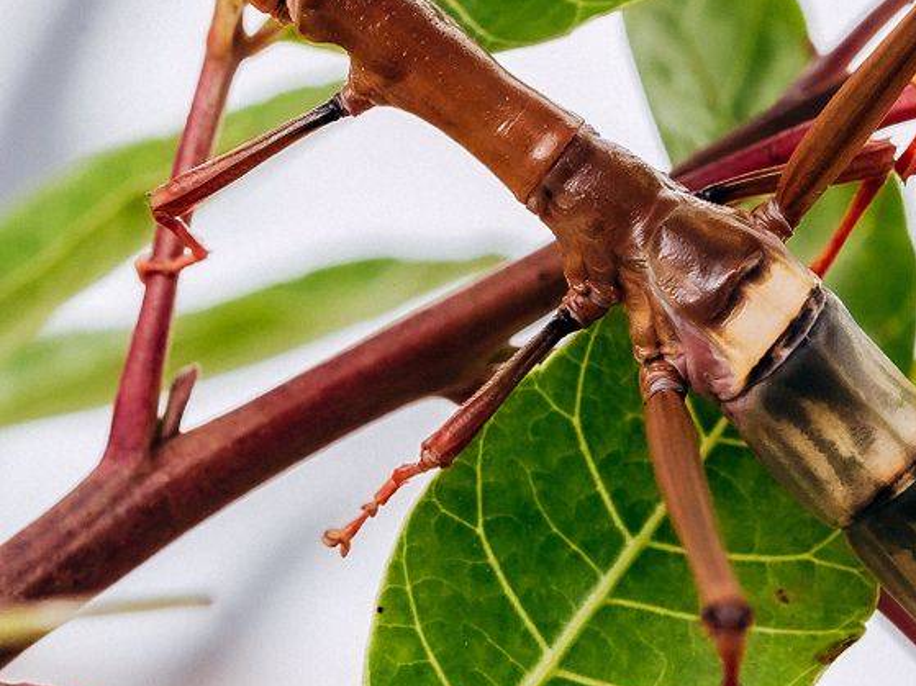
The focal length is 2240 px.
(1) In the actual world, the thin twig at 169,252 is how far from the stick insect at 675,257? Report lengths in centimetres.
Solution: Around 3.7 cm, point to point.
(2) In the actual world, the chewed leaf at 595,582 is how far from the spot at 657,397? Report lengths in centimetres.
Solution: Around 1.3 cm, point to point.
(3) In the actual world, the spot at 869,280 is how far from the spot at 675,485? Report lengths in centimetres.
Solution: Around 3.7 cm, point to point.
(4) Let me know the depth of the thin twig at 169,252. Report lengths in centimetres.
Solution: Maybe 16.3 cm.
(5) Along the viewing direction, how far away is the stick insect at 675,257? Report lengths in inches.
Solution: 6.3 in or so.
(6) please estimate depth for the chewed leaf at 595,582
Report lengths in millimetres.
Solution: It's 150 mm away.
